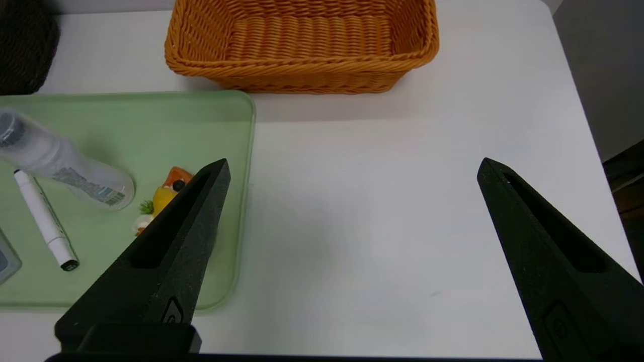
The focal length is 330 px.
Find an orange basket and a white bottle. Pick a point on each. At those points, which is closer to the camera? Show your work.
Orange basket: pixel (264, 46), depth ≈ 45.5 cm
White bottle: pixel (43, 154), depth ≈ 26.9 cm
Comparison: 26.9 < 45.5
Answer: white bottle
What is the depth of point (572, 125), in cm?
39.2
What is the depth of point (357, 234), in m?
0.353
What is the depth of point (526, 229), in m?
0.088
